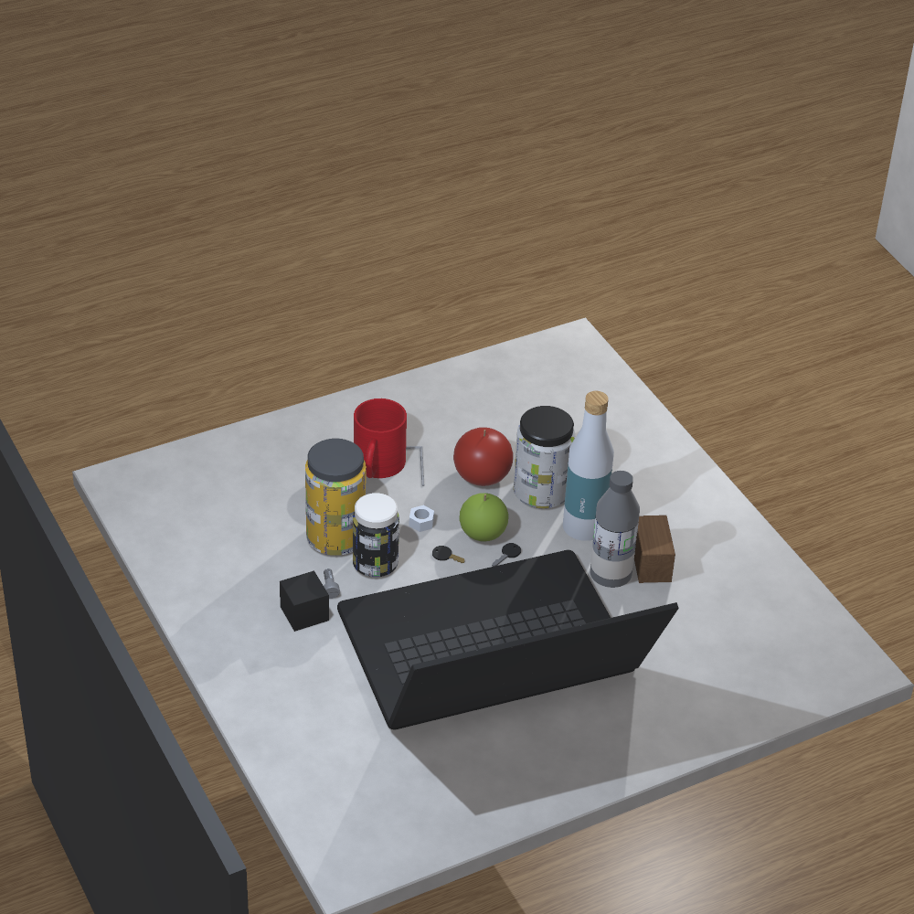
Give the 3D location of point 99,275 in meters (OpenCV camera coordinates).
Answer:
(-0.731, -0.371, 4.425)

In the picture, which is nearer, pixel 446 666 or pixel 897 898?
pixel 446 666

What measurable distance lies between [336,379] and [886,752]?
4.296ft

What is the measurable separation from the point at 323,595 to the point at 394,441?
0.30m

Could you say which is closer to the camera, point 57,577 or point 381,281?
point 57,577

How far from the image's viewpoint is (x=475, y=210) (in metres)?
4.64

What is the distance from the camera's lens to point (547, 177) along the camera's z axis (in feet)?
15.56

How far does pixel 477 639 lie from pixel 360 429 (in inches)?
14.84

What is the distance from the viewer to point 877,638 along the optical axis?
3728 millimetres

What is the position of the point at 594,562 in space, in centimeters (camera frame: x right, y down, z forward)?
(18.4, 14.1, 290.3)

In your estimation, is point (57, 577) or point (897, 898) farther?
point (897, 898)

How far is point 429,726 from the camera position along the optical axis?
2717mm

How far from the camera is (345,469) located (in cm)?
284.7

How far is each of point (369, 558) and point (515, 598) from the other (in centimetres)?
20.1

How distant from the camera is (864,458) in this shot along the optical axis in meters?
4.08

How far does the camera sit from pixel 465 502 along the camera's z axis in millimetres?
2954

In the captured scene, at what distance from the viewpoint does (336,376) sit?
13.809ft
